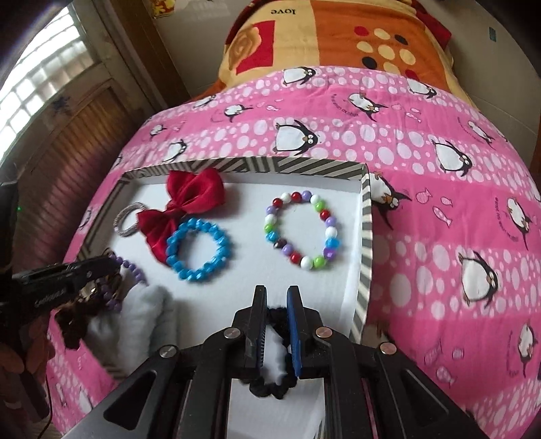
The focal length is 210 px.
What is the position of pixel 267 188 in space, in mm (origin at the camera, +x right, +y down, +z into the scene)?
(-5, -50, 201)

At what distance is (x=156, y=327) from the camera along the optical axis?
131 millimetres

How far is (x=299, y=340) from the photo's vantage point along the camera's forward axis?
0.244 feet

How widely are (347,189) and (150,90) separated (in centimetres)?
70.9

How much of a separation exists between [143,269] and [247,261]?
0.400 ft

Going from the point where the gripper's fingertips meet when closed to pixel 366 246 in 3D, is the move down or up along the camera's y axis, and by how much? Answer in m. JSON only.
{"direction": "up", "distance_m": 0.032}

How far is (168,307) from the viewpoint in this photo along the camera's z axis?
149mm

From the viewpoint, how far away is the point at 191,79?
0.54 meters

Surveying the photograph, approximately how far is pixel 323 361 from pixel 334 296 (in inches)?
3.13

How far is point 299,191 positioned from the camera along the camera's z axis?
190 millimetres

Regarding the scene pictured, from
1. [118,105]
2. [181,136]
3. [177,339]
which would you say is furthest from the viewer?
[118,105]

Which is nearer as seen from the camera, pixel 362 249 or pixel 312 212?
pixel 362 249

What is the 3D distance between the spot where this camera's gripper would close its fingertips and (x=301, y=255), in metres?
0.04

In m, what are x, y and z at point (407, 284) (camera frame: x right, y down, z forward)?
(0.102, 0.034, 0.132)

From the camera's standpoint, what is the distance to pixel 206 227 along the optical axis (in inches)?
7.42

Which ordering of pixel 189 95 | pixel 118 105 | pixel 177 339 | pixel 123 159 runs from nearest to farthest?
pixel 177 339 < pixel 123 159 < pixel 118 105 < pixel 189 95

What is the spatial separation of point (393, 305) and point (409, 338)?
0.03 metres

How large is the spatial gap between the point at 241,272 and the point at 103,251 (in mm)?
227

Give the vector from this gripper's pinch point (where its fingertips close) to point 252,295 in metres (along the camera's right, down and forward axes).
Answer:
(-0.017, 0.006, 0.027)

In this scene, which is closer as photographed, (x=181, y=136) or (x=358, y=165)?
(x=358, y=165)

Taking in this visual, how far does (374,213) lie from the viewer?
0.17m

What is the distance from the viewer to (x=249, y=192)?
0.671ft

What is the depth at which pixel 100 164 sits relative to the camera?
416 millimetres

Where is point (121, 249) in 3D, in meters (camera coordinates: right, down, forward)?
(-0.195, 0.012, 0.219)

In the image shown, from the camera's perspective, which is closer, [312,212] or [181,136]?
[312,212]

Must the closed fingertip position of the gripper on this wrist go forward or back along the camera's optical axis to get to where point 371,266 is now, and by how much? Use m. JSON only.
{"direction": "back", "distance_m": 0.020}

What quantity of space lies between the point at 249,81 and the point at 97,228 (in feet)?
1.12
